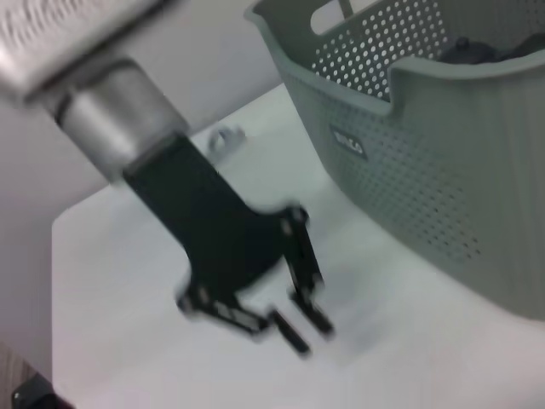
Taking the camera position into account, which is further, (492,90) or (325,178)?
(325,178)

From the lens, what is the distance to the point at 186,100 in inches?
32.57

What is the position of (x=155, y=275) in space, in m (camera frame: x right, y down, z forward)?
(-0.135, 0.076, 0.569)

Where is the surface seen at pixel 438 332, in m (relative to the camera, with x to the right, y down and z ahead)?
(0.112, 0.088, 0.362)

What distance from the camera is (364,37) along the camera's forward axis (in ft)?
1.873

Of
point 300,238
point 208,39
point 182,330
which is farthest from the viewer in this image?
point 208,39

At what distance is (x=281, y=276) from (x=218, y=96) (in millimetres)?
452

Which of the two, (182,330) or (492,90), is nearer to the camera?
(492,90)

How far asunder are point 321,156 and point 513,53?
0.213 meters

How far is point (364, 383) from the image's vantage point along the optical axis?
1.167 ft

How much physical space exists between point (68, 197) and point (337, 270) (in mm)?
541

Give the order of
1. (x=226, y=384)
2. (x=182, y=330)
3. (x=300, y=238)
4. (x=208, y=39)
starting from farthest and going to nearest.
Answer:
1. (x=208, y=39)
2. (x=182, y=330)
3. (x=226, y=384)
4. (x=300, y=238)

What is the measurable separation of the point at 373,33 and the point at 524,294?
355 mm

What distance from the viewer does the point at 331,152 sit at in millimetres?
480

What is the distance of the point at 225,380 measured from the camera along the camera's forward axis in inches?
16.16

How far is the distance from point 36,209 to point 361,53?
55.7 cm

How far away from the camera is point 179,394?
419 millimetres

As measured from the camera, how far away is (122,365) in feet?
1.568

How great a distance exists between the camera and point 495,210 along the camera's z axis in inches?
11.16

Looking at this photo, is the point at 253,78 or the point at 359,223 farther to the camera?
the point at 253,78

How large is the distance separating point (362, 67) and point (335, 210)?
0.177 meters

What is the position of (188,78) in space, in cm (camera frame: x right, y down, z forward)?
(-14.0, -20.1, 81.4)

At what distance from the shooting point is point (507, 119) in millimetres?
236
